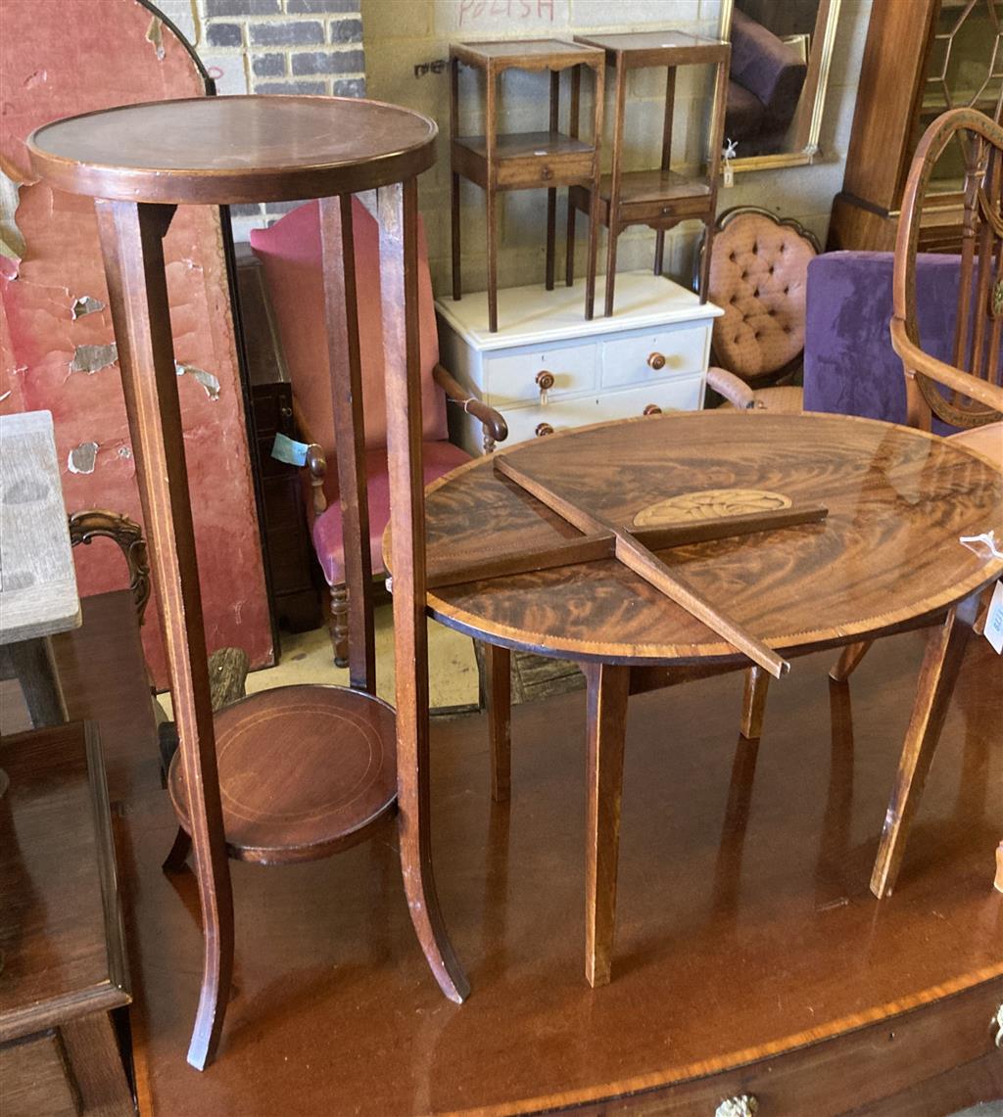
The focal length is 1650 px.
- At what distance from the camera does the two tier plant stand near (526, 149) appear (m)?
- roughly 4.51 m
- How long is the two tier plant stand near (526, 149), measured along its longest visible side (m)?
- roughly 0.79 m
